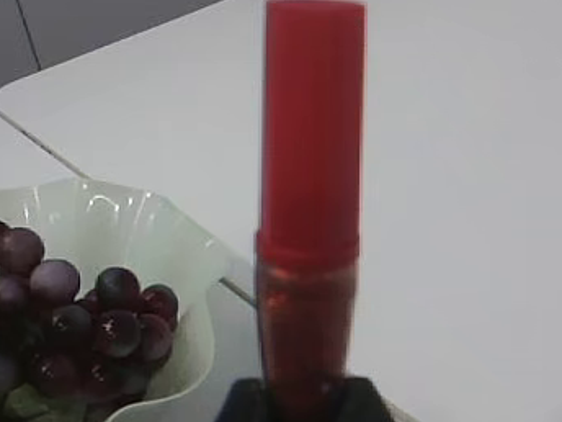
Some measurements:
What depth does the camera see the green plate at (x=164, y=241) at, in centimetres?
41.6 cm.

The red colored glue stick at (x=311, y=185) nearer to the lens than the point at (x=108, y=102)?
Yes.

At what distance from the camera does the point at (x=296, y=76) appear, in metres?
0.093 m.

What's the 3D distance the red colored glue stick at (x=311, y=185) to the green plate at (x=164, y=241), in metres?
0.327 m.

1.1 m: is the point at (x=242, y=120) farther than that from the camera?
No.

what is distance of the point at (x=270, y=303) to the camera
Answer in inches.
4.0 in.

